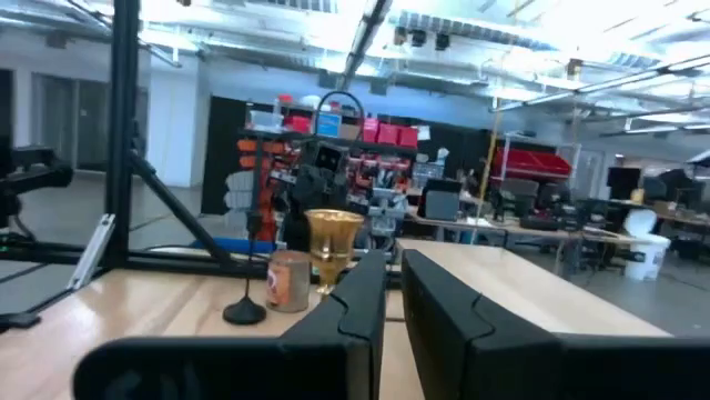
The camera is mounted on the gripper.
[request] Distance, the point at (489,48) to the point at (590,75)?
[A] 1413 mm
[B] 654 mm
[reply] A
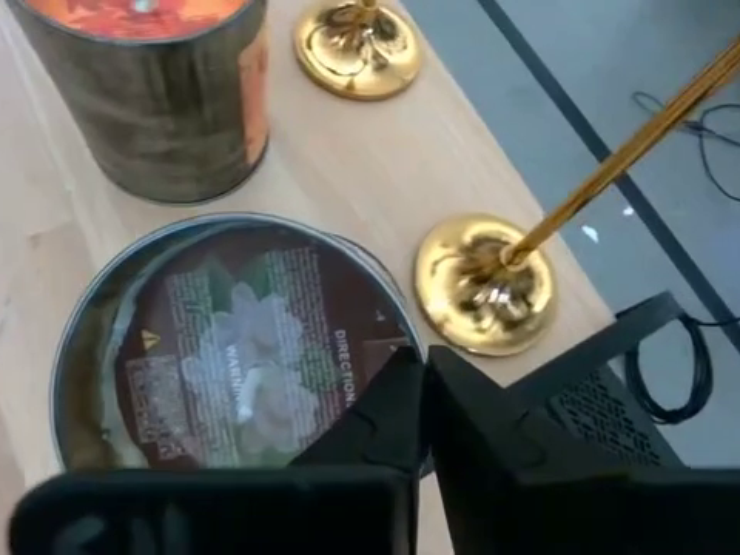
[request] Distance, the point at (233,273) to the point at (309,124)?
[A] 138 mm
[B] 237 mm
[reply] A
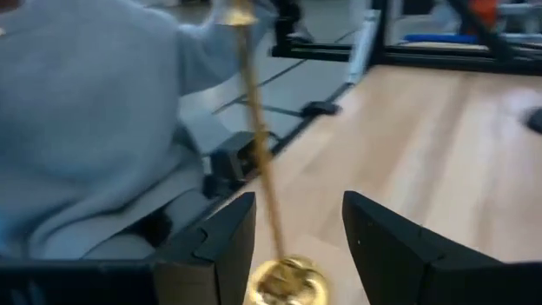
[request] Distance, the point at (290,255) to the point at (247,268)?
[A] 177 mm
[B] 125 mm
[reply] A
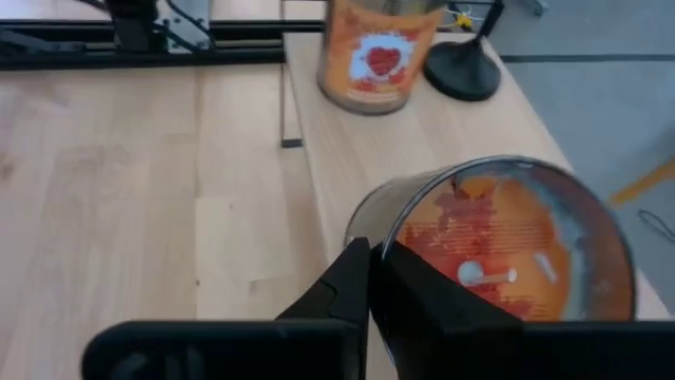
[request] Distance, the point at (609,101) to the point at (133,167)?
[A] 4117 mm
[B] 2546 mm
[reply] B
